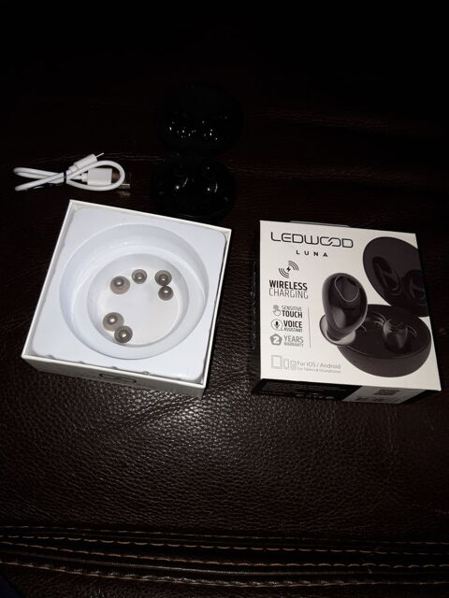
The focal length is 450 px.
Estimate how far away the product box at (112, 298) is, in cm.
30.3
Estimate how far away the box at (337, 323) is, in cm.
30.9
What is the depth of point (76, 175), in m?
0.345
